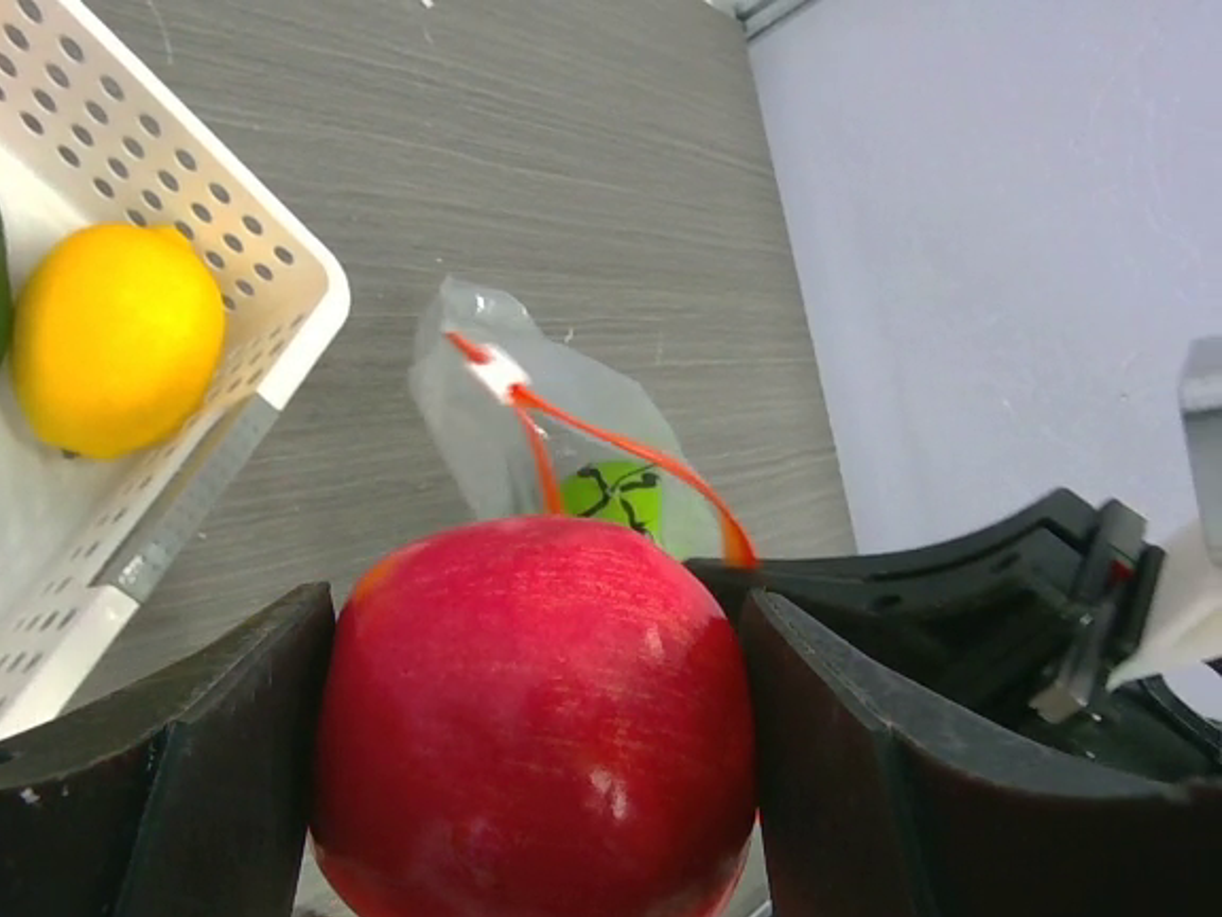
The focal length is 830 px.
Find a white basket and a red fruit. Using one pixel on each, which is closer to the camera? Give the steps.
White basket: at (13, 552), depth: about 29.0 cm
Red fruit: at (535, 754), depth: about 10.4 cm
Depths: 10.4 < 29.0
Closer to the camera: red fruit
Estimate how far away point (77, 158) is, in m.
0.304
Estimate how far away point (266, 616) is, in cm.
12.7
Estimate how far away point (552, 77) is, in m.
0.555
